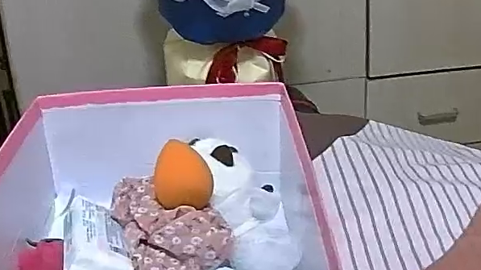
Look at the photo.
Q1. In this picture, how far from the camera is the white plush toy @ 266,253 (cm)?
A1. It's 37.9 centimetres away.

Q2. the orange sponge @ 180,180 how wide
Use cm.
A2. roughly 3.7 centimetres

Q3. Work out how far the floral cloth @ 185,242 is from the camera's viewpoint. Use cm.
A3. 37.4 centimetres or so.

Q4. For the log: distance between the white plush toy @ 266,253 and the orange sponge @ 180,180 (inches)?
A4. My estimate is 2.8 inches.

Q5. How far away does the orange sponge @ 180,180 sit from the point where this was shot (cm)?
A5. Roughly 38.7 centimetres from the viewpoint.

